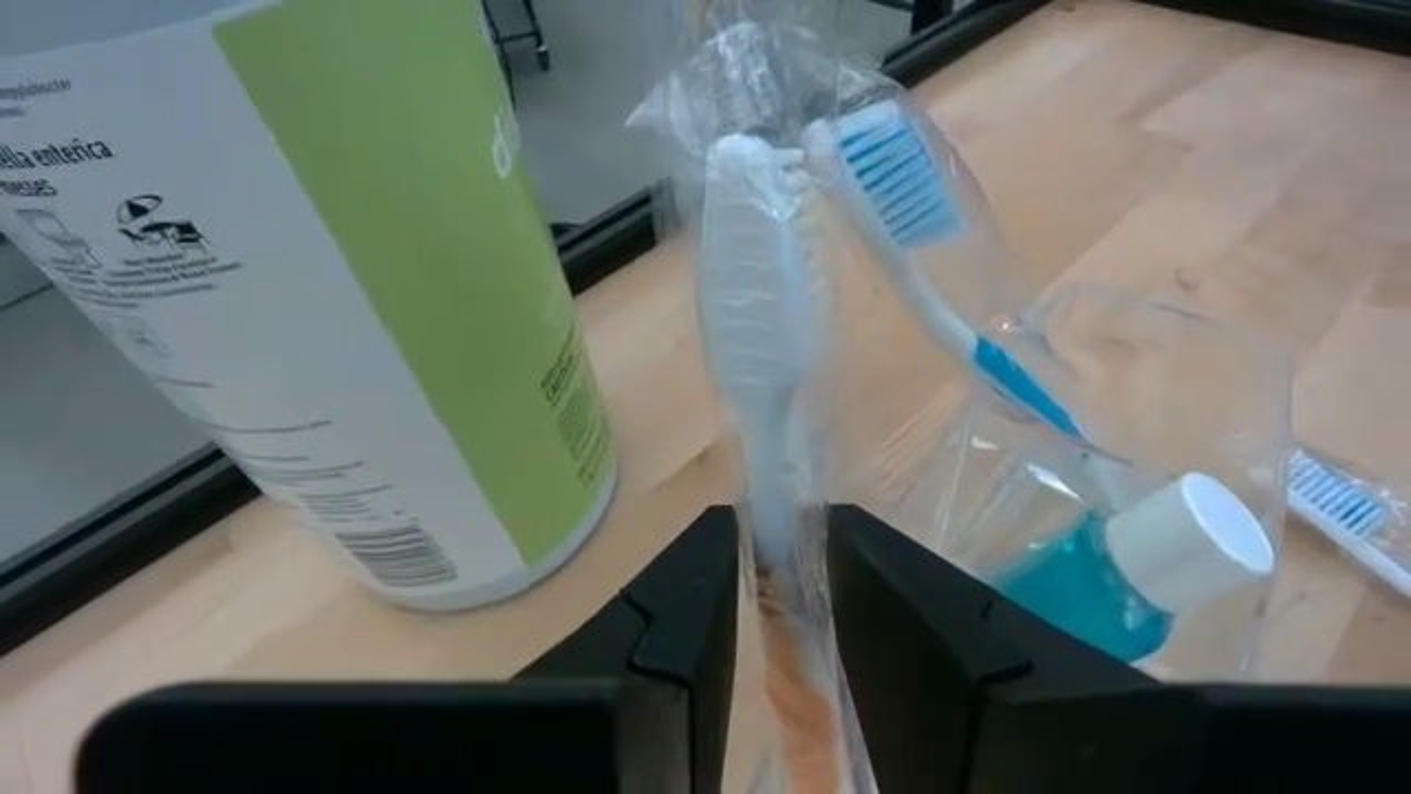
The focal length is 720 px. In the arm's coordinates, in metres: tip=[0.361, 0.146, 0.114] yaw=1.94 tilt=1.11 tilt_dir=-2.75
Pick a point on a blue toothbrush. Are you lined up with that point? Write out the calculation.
Blue toothbrush: pixel (900, 181)
Spot straight below the gripper: (776, 528)
Error right in the picture ~ 0.024 m
Error up in the picture ~ 0.045 m
Picture right, in the arm's axes = (cos(yaw), sin(yaw)) = (cos(1.94), sin(1.94)) = (-0.361, 0.933)
Picture up, in the arm's axes = (-sin(yaw), cos(yaw)) = (-0.933, -0.361)
Move = error right * picture right + error up * picture up = 0.024 * (-0.361, 0.933) + 0.045 * (-0.933, -0.361) = (-0.051, 0.006) m
Goal = tip + move = (0.361, 0.146) + (-0.051, 0.006) = (0.310, 0.152) m
Distance to move = sqrt((-0.051)**2 + 0.006**2) = 0.051 m
Lined up (within 0.02 m)? 0.051 >= 0.02, so no
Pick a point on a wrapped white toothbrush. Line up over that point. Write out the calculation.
Wrapped white toothbrush: pixel (757, 287)
Spot straight below the gripper: (776, 528)
Error right in the picture ~ -0.001 m
Error up in the picture ~ 0.022 m
Picture right, in the arm's axes = (cos(yaw), sin(yaw)) = (cos(1.94), sin(1.94)) = (-0.361, 0.933)
Picture up, in the arm's axes = (-sin(yaw), cos(yaw)) = (-0.933, -0.361)
Move = error right * picture right + error up * picture up = -0.001 * (-0.361, 0.933) + 0.022 * (-0.933, -0.361) = (-0.020, -0.009) m
Goal = tip + move = (0.361, 0.146) + (-0.020, -0.009) = (0.341, 0.137) m
Distance to move = sqrt((-0.020)**2 + (-0.009)**2) = 0.022 m
Lined up already (within 0.02 m)? 0.022 >= 0.02, so no
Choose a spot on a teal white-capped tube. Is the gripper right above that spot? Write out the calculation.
Teal white-capped tube: pixel (1147, 550)
Spot straight below the gripper: (776, 528)
Error right in the picture ~ 0.076 m
Error up in the picture ~ 0.014 m (as if seen from straight overhead; perspective puts the point's pixel below the landing spot)
Picture right, in the arm's axes = (cos(yaw), sin(yaw)) = (cos(1.94), sin(1.94)) = (-0.361, 0.933)
Picture up, in the arm's axes = (-sin(yaw), cos(yaw)) = (-0.933, -0.361)
Move = error right * picture right + error up * picture up = 0.076 * (-0.361, 0.933) + 0.014 * (-0.933, -0.361) = (-0.040, 0.066) m
Goal = tip + move = (0.361, 0.146) + (-0.040, 0.066) = (0.321, 0.212) m
Distance to move = sqrt((-0.040)**2 + 0.066**2) = 0.077 m
Lined up (within 0.02 m)? 0.077 >= 0.02, so no
